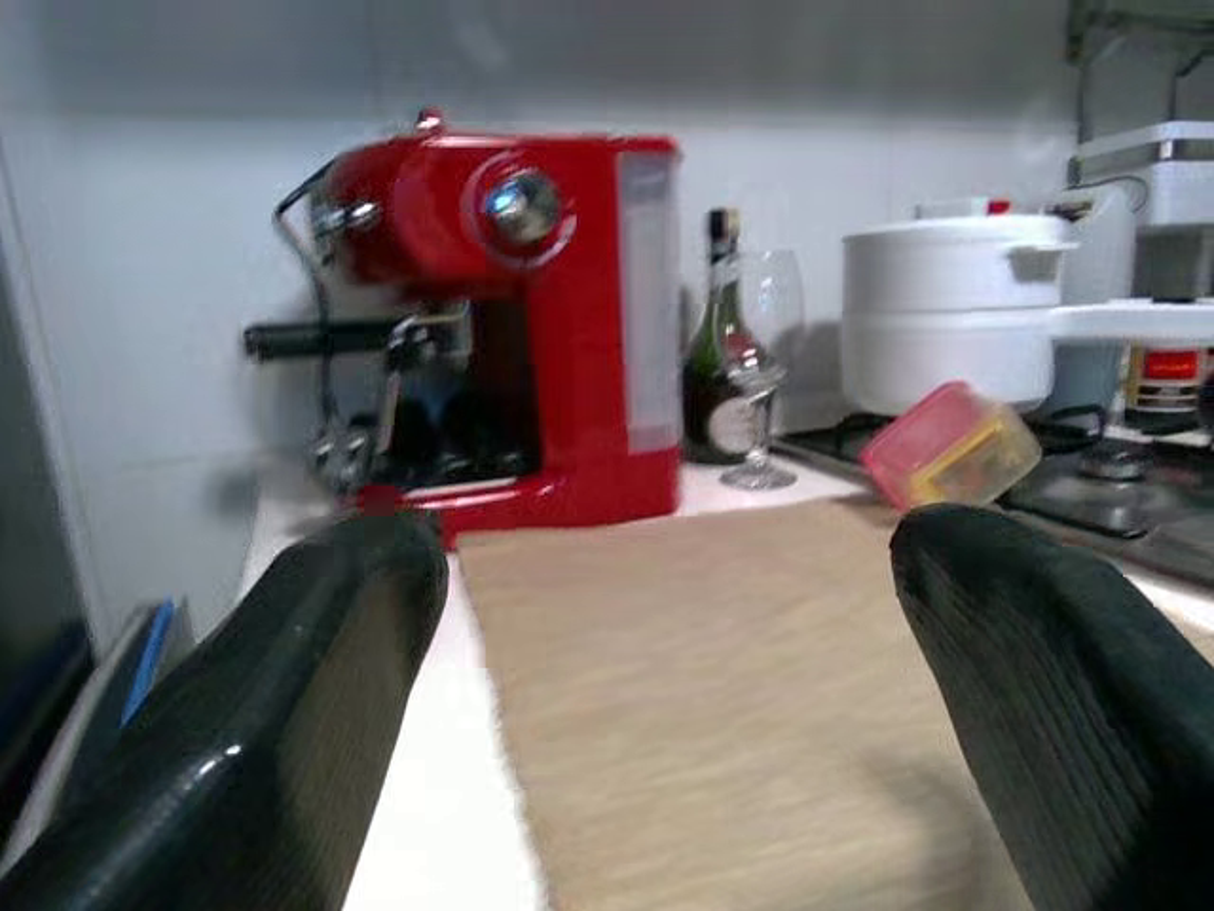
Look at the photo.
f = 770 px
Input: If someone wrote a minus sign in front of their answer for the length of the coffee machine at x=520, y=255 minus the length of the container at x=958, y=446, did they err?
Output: Yes
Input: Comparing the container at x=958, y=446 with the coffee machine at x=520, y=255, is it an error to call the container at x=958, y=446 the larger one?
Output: Yes
